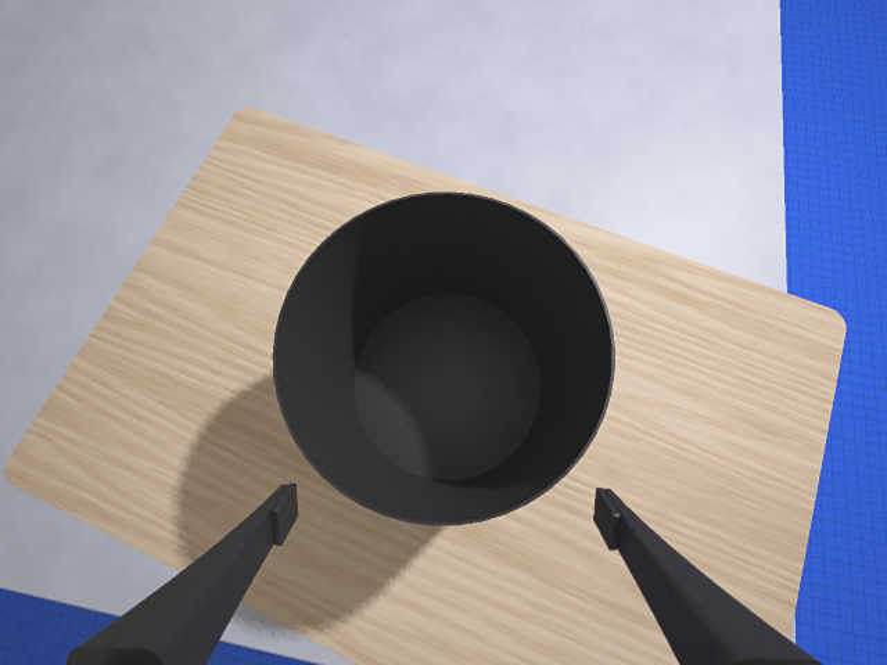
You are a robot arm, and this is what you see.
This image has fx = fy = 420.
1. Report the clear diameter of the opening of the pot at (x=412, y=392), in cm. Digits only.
17.4
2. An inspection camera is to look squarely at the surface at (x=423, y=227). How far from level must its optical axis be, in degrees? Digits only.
3
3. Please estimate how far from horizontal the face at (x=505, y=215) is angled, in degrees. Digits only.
88
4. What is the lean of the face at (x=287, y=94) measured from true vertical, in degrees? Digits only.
90
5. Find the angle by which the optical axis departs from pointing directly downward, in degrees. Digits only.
15
